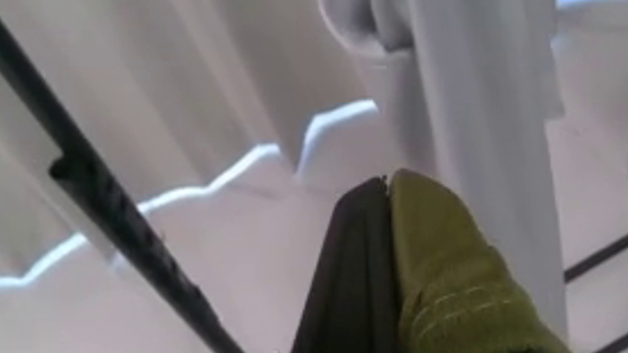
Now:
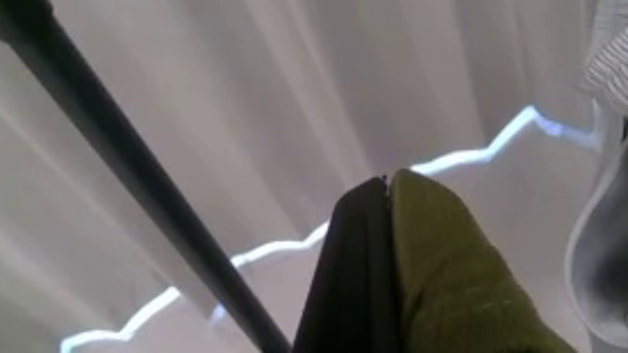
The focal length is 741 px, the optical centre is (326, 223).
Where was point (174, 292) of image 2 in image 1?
[79, 238]
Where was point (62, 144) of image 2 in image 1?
out of view
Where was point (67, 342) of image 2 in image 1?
out of view
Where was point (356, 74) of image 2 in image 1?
[246, 9]
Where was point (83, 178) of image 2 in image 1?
out of view
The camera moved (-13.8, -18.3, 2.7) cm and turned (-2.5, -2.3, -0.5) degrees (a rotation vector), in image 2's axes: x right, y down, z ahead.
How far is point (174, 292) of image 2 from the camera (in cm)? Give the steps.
Match in image 1: (79, 238)
Lens distortion: small
Corrected for the turn = (79, 238) rotated by (2.5, 2.3, 0.5) degrees = (112, 204)
Disparity in y = 204 - 292 = -88 px
Pixels from centre = 204 - 223 = -19 px
Depth = (focal length × move down - pixels from centre × move ahead) / disparity = (741 × (-18.3) - (-19) × 2.7) / (-88) = (-13560.3 - (-51.3)) / (-88) = -13509 / (-88) = 153.5 cm
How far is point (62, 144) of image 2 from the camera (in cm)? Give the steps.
Match in image 1: out of view, so can't triangulate
Estimated depth ≈ 114.7 cm
